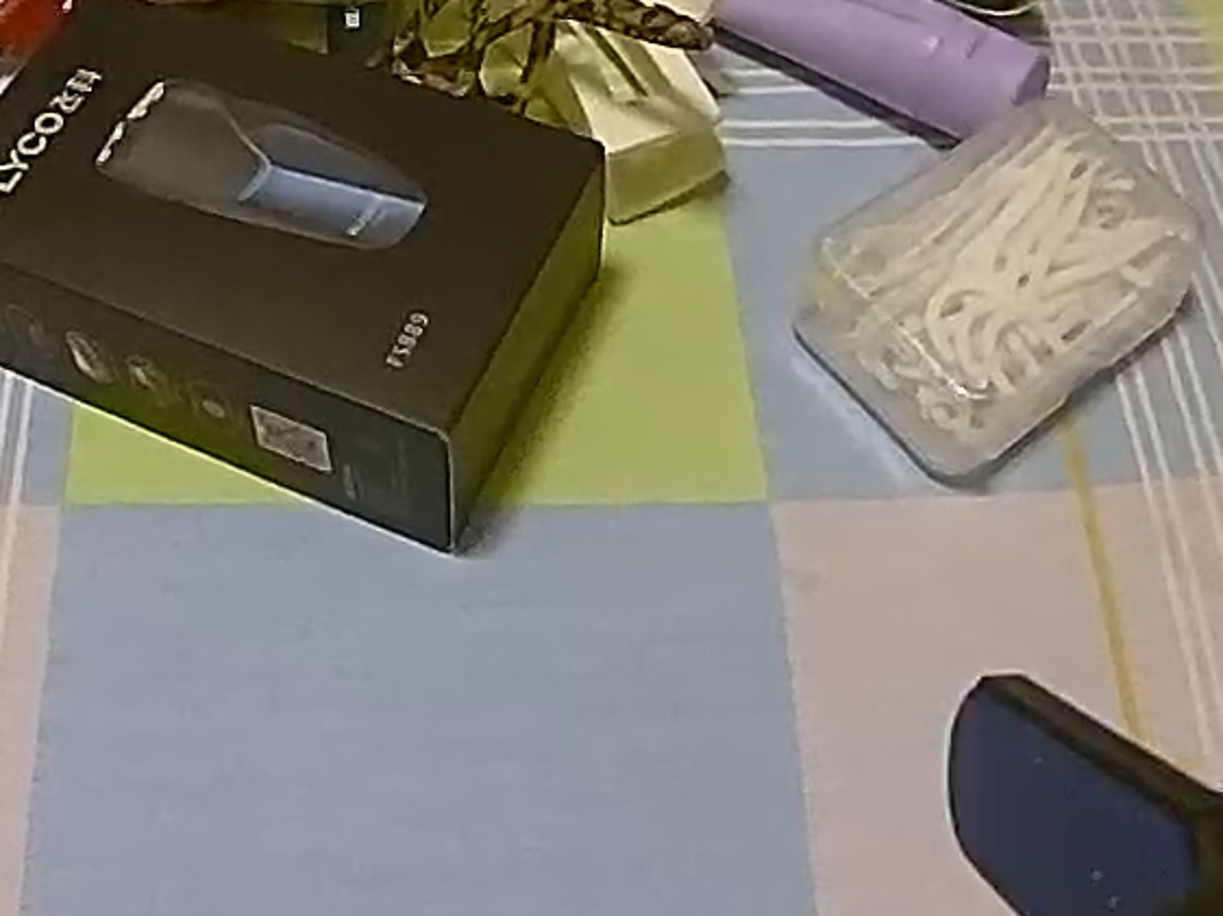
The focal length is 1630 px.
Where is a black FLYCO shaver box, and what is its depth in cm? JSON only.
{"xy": [316, 270], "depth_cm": 31.0}
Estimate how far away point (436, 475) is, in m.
0.30
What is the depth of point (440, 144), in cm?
32.9
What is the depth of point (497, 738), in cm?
30.0
